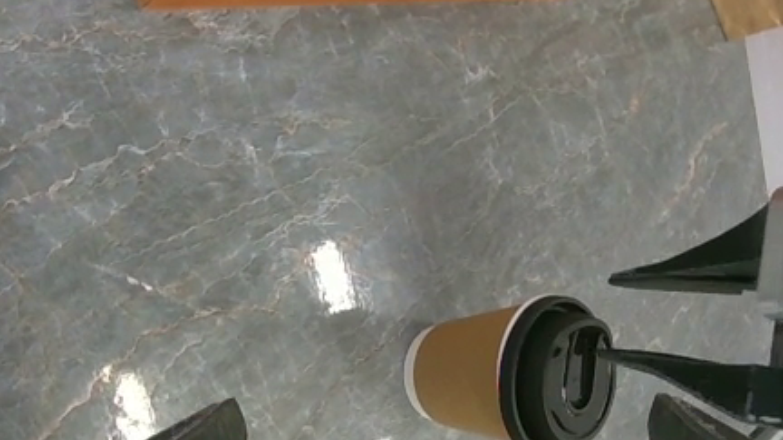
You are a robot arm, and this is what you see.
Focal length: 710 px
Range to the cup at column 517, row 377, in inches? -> 14.1 in.
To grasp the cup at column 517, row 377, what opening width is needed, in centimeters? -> 7.9 cm.
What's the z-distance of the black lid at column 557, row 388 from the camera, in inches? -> 14.3 in.
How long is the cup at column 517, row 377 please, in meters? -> 0.115 m.
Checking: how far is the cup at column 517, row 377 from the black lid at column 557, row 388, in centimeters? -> 2.2 cm.
